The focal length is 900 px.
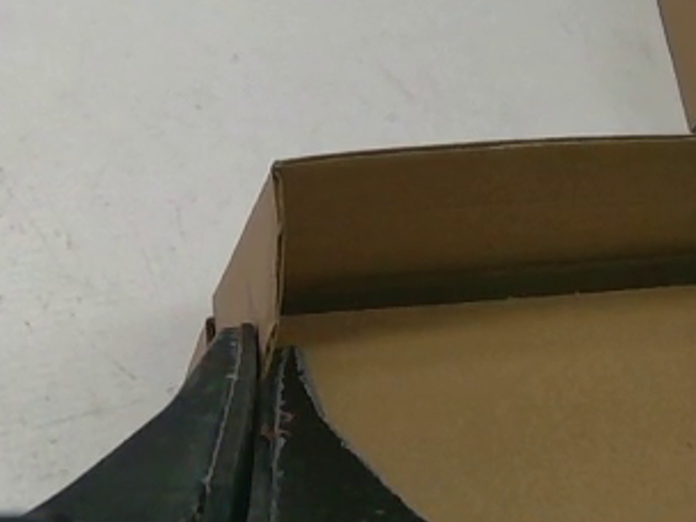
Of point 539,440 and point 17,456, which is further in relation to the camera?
point 17,456

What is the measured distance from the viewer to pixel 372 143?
1.443 feet

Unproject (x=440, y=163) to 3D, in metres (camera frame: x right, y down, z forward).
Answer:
(0.016, -0.017, 0.157)

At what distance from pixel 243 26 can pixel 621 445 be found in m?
0.324

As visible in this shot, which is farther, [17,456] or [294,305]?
[17,456]

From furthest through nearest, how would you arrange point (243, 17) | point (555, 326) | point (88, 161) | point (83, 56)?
point (243, 17) → point (83, 56) → point (88, 161) → point (555, 326)

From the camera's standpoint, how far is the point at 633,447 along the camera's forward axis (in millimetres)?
195

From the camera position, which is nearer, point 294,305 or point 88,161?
point 294,305

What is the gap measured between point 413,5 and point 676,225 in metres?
0.323

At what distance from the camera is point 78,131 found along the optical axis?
400mm

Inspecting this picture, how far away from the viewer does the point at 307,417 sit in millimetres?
107

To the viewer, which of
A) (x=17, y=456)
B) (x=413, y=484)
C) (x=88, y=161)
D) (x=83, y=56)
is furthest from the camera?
(x=83, y=56)

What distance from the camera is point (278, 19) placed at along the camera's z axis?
1.520 feet

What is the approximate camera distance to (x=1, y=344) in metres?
0.345

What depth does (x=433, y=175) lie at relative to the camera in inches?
6.30

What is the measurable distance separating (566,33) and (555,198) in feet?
1.193

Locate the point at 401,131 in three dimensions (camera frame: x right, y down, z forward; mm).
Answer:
(26, -64, 449)

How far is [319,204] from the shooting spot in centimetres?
15.6

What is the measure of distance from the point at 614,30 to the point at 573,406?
38.1 centimetres

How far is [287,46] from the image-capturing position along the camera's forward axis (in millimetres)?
456

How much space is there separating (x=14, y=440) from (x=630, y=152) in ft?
0.827

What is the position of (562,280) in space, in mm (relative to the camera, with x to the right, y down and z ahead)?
(48, 4, 205)

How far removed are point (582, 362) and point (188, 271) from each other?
8.53 inches
